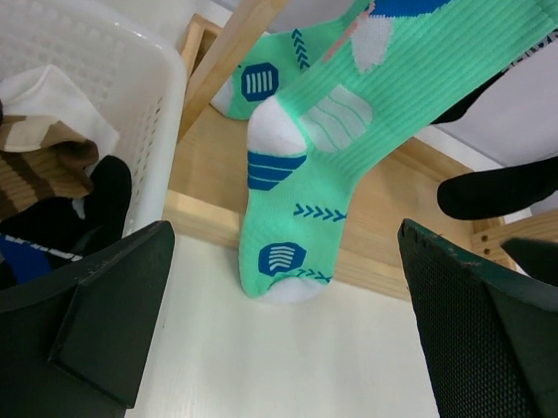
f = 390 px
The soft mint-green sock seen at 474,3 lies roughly 16 centimeters from the fingertips.
